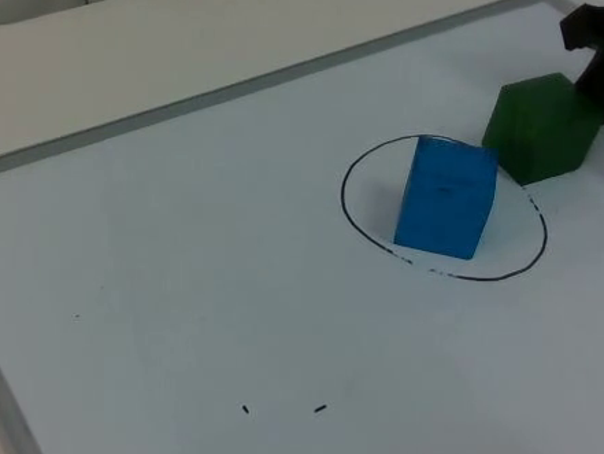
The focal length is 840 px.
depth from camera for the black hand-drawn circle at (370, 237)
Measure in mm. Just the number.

542

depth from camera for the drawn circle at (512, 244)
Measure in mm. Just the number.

541

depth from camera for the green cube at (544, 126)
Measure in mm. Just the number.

544

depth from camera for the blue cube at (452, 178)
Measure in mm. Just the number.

499

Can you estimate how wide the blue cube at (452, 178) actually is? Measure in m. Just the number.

0.049

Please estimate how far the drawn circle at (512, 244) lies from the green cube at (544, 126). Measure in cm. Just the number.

7.8

